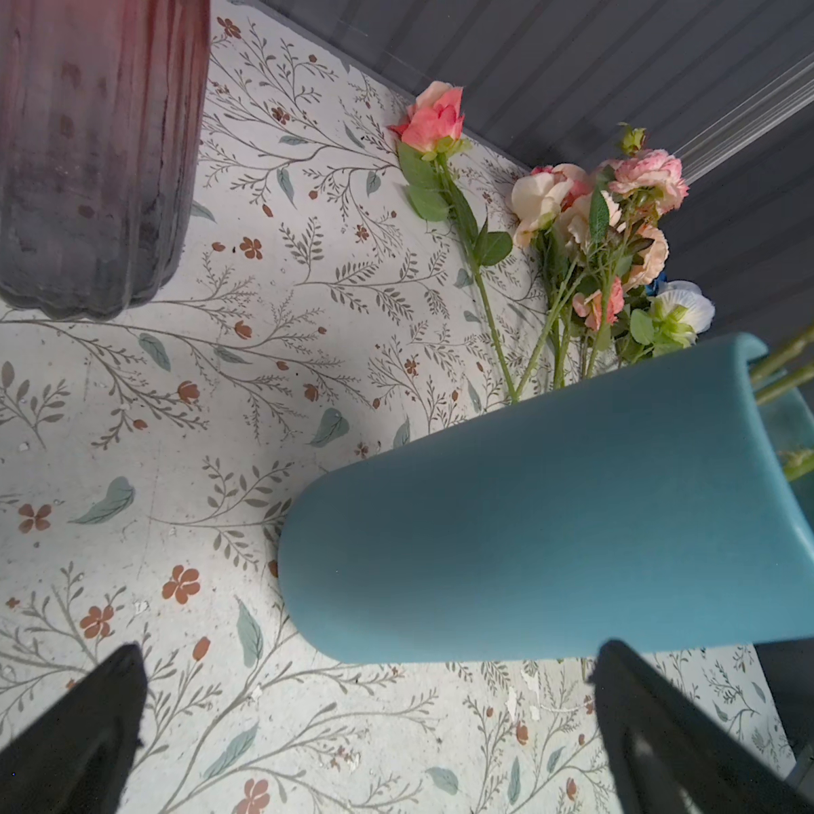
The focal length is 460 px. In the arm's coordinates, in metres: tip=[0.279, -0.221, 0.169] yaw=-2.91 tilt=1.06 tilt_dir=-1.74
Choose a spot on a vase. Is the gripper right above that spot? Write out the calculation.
Vase: at (602, 513)
Spot straight below the gripper: (177, 659)
Gap right in the image ~ 0.051 m
Gap up in the image ~ 0.031 m
Image right, in the arm's axes = (cos(yaw), sin(yaw)) = (cos(-2.91), sin(-2.91)) = (-0.973, -0.230)
Image up, in the arm's axes = (-sin(yaw), cos(yaw)) = (0.230, -0.973)
Move = gap right * image right + gap up * image up = 0.051 * (-0.973, -0.230) + 0.031 * (0.230, -0.973) = (-0.042, -0.042) m
New position = tip + move = (0.279, -0.221) + (-0.042, -0.042) = (0.237, -0.263) m
Distance to move = sqrt((-0.042)**2 + (-0.042)**2) = 0.059 m
Lined up (within 0.02 m)? 0.059 >= 0.02, so no
